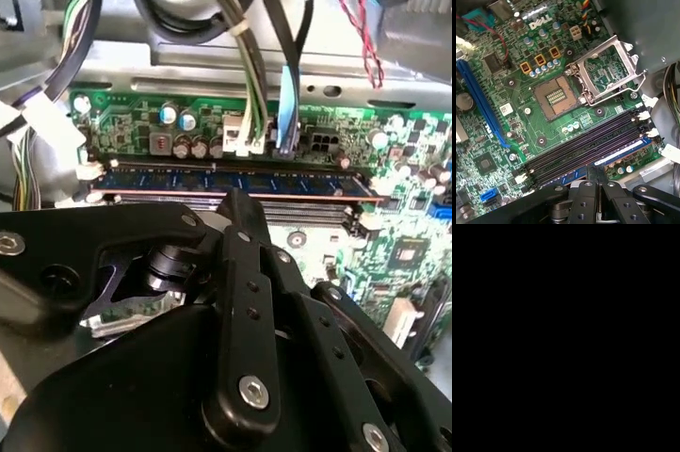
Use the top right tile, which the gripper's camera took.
The estimated depth of pixel (578, 105) from the camera is 20.9 cm.
The camera sees the green motherboard at (522, 131) at a depth of 21.9 cm.
Measured in 3D, the distance from pixel (675, 120) to the green motherboard at (522, 131) is 17.4 cm.
From pixel (578, 105) to pixel (592, 187) it is 11.2 cm.
